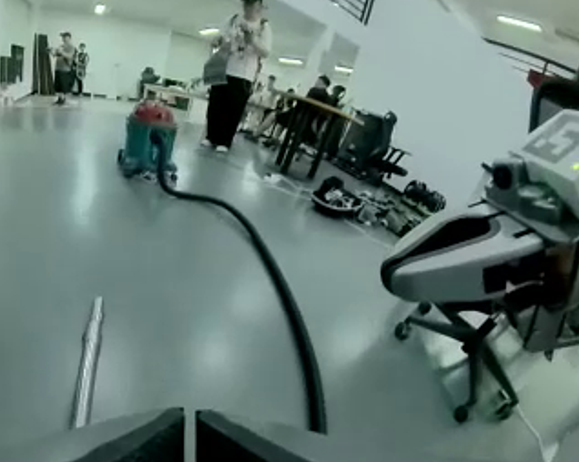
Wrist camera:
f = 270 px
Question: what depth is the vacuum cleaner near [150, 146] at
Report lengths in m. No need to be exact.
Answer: 1.5

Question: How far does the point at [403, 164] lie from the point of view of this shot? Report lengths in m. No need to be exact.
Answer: 4.7

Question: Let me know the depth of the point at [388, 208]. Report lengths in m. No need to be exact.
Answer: 2.7

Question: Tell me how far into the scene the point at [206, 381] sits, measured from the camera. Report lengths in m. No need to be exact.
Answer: 0.6

